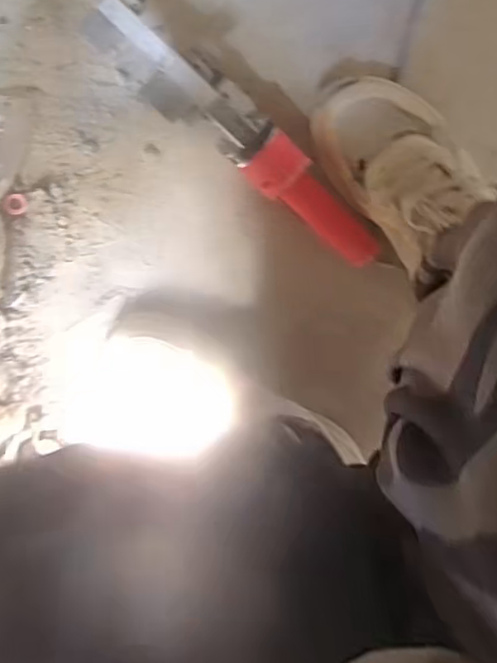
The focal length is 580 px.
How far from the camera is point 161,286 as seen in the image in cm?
60.2

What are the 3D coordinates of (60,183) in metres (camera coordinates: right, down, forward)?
(-0.183, -0.140, 0.538)

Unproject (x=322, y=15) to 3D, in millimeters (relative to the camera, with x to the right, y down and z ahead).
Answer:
(74, -295, 515)

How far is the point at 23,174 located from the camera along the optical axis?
0.524 metres

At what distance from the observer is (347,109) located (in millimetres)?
509

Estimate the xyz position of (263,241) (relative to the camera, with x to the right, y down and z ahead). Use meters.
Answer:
(0.013, -0.091, 0.593)

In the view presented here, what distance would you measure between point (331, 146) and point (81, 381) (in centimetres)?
34.5

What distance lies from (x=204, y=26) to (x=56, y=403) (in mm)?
411

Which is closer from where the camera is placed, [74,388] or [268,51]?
[268,51]

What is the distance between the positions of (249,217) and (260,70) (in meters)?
0.147

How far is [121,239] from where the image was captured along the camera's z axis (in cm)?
57.2

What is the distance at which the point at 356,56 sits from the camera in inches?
21.24

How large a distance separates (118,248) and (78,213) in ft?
0.178

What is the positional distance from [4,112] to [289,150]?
0.268 meters

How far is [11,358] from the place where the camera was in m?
0.594

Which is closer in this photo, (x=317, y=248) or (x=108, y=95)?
(x=108, y=95)

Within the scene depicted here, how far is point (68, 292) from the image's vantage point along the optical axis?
22.90 inches

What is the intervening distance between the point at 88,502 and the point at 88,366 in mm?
382

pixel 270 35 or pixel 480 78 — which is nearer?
pixel 270 35

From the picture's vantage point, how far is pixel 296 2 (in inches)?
19.92

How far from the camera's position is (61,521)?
0.240 m
